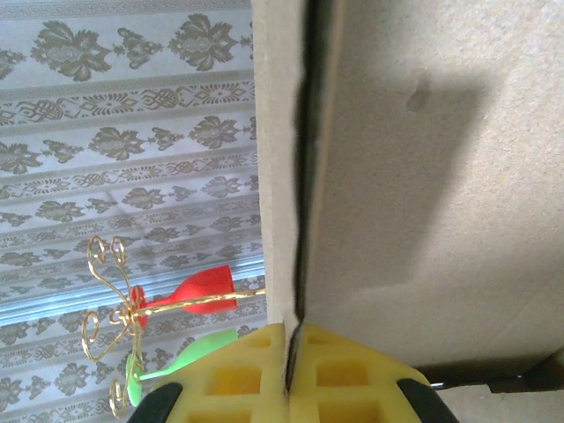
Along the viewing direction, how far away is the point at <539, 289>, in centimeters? About 15.3 cm
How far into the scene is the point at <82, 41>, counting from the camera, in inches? About 13.5 in
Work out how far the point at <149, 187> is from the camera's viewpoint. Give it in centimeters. About 57.2 cm
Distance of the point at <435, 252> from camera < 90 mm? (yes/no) No
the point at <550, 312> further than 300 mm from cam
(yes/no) No
